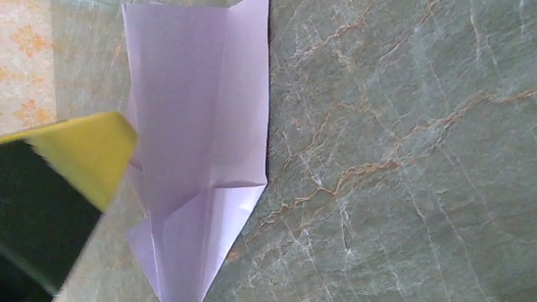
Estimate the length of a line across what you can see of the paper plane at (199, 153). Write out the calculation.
Physical size ≈ 16.7 cm
Endpoints: (196, 7), (203, 299)
Size in the image = √((203 - 196)² + (299 - 7)²) = 292 px
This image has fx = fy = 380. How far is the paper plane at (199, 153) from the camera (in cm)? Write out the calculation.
Distance = focal length · physical size / size in the image = 380 · 16.7 / 292 = 21.7 cm
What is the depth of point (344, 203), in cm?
14.6
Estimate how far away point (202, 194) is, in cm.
22.5
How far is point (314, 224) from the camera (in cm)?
16.0
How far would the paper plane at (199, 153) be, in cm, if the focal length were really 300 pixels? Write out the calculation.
Distance = focal length · physical size / size in the image = 300 · 16.7 / 292 = 17.2 cm
